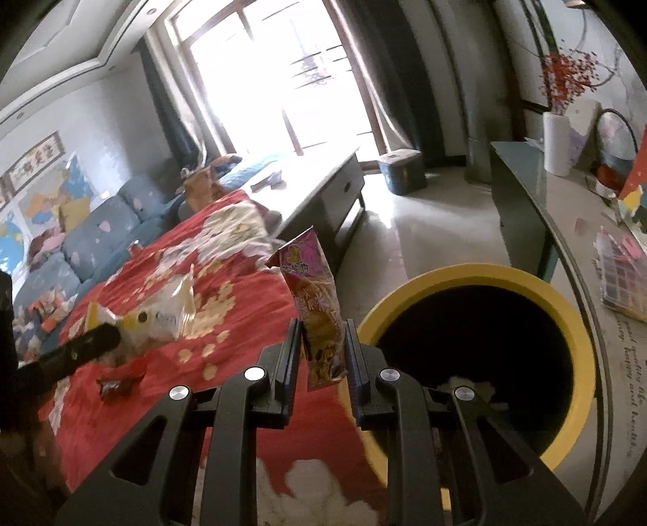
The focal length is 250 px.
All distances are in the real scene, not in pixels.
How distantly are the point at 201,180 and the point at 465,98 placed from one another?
1.521m

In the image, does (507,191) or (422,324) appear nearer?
(422,324)

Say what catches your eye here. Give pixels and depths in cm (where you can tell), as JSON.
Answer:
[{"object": "pink snack packet", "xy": [319, 307], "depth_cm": 11.5}, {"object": "yellow-rimmed bin", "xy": [481, 278], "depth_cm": 25.4}, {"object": "window", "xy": [291, 73]}]

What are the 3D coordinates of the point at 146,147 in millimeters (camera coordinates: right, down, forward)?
(-2299, -1545, 2369)

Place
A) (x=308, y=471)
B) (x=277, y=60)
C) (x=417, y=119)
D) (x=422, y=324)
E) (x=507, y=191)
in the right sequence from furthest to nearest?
1. (x=277, y=60)
2. (x=417, y=119)
3. (x=507, y=191)
4. (x=422, y=324)
5. (x=308, y=471)

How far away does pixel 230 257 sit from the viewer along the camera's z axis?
13.34 inches

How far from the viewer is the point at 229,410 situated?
0.059 m

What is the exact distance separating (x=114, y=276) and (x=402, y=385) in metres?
0.920

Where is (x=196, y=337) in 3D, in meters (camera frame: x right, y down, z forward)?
(-0.139, 0.079, 0.242)

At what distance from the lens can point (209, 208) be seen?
65.4 centimetres

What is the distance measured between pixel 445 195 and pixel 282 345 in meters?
1.587

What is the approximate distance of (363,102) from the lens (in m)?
1.737

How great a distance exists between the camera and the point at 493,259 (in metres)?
0.876

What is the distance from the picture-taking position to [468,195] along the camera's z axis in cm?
129.5

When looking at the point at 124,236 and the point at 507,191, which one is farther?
the point at 124,236

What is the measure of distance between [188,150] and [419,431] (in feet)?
9.185

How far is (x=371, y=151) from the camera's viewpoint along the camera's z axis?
2.075 m

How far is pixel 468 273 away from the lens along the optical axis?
263mm
